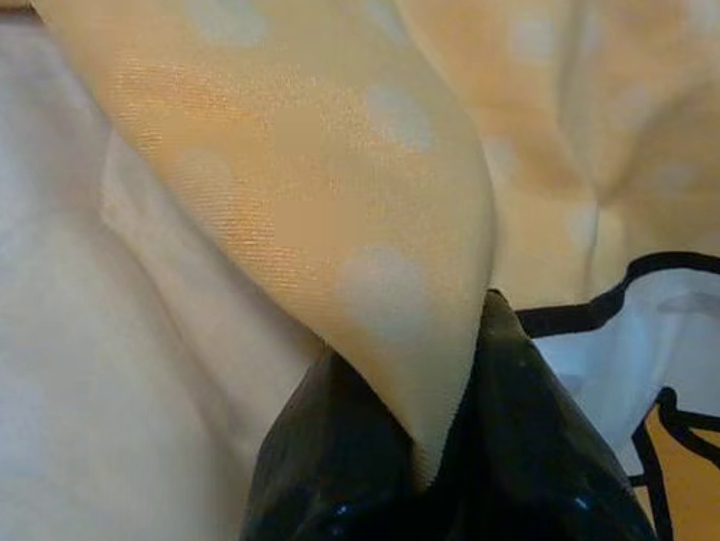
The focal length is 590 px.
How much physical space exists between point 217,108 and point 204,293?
0.031 meters

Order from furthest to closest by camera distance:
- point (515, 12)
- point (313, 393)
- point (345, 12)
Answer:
point (515, 12) → point (345, 12) → point (313, 393)

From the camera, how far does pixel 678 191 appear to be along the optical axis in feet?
0.397

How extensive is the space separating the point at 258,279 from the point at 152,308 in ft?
0.107

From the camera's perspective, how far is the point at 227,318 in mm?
88

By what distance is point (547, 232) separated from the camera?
0.109 m

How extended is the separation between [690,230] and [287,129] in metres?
0.098

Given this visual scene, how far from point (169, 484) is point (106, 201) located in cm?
4.3

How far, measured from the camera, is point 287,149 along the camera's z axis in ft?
0.214

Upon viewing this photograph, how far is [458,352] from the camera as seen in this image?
0.064 meters

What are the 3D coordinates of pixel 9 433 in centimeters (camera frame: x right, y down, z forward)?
(-4.7, 2.2, 7.9)

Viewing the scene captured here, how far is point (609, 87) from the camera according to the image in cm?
11.4

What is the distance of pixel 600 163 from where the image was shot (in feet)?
0.382

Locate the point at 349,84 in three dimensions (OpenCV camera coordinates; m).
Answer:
(-0.001, -0.023, 0.072)

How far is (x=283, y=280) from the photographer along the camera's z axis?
0.061 m

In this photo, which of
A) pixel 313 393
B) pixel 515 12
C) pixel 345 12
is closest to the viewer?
pixel 313 393

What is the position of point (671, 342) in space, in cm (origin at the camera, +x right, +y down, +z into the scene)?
(7.3, 1.7, 13.5)

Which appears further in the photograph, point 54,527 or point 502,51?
point 502,51

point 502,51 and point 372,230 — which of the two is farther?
point 502,51

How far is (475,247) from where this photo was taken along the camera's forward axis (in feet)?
0.226

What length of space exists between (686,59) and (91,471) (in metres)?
0.125

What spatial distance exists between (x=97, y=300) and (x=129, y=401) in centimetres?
1.6

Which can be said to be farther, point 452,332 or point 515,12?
point 515,12
